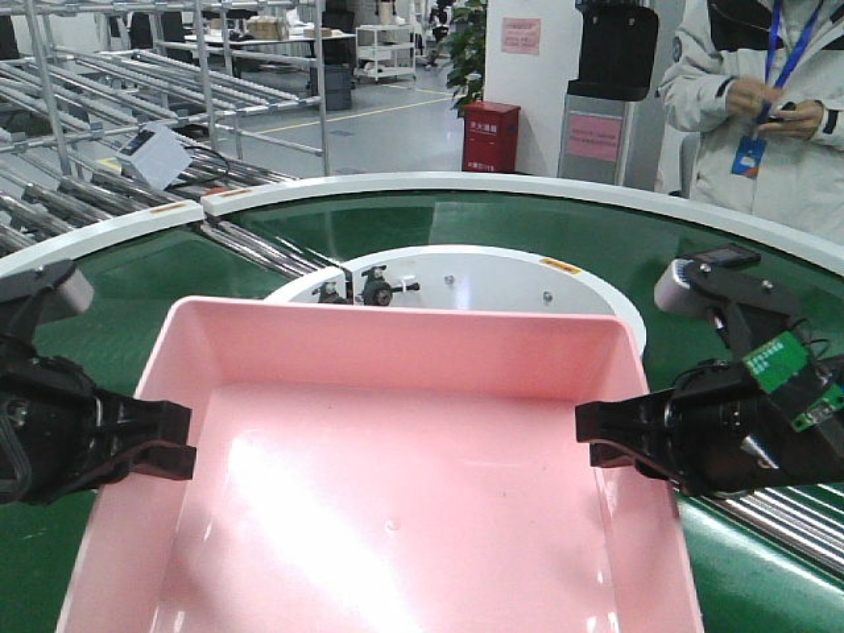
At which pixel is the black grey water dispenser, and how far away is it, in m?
(616, 118), 3.246 m
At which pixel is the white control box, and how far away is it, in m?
(156, 157), 1.911 m
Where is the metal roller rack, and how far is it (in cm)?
(206, 99), 234.8 cm
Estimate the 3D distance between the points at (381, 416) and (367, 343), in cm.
6.8
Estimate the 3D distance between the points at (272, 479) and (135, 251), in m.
1.08
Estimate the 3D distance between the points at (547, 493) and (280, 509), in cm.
19.5
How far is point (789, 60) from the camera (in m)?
1.37
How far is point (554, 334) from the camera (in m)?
0.47
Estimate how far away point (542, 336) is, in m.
0.47
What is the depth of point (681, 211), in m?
1.56
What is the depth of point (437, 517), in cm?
46.4
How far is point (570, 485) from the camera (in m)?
0.49
